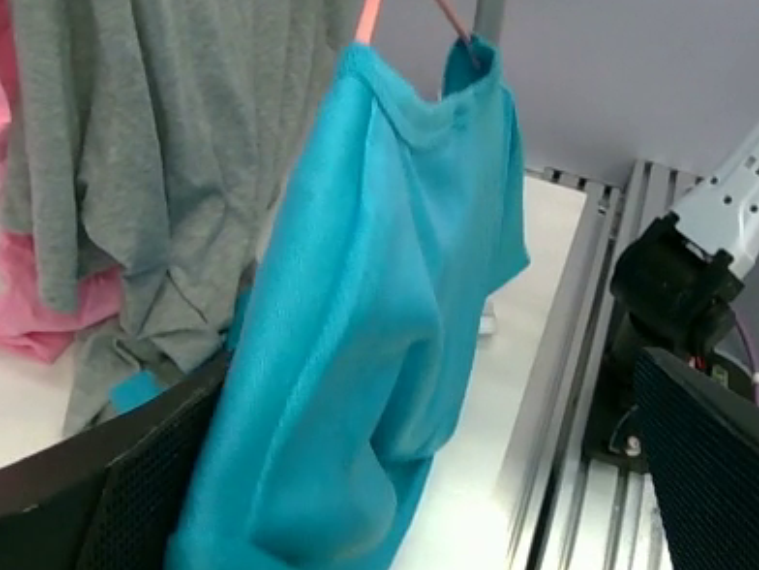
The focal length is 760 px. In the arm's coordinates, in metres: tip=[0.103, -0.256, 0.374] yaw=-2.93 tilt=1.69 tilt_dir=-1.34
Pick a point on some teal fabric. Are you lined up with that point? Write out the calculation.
Teal fabric: pixel (337, 297)
Spot straight below the gripper: below the picture
Gap right in the picture ~ -0.021 m
Gap up in the picture ~ -0.014 m, after correcting for the viewing angle (in raw pixels, the point is above the landing spot)
Picture right, in the arm's axes = (cos(yaw), sin(yaw)) = (cos(-2.93), sin(-2.93)) = (-0.978, -0.210)
Picture up, in the arm's axes = (-sin(yaw), cos(yaw)) = (0.210, -0.978)
Move = gap right * picture right + gap up * picture up = -0.021 * (-0.978, -0.210) + (-0.014) * (0.210, -0.978) = (0.018, 0.018) m
Goal = tip + move = (0.103, -0.256) + (0.018, 0.018) = (0.121, -0.238) m
Length of the move = sqrt(0.018**2 + 0.018**2) = 0.025 m
Lined up (within 0.02 m)? 0.025 >= 0.02, so no
